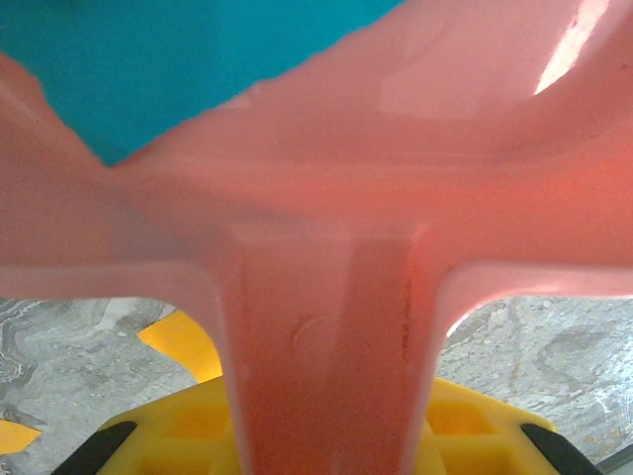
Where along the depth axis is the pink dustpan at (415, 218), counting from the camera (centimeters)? 5.4
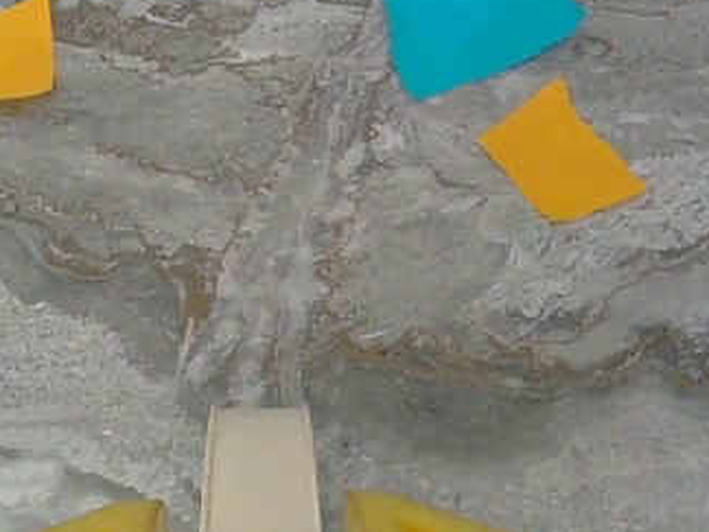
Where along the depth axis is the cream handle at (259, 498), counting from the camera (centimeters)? 16.5
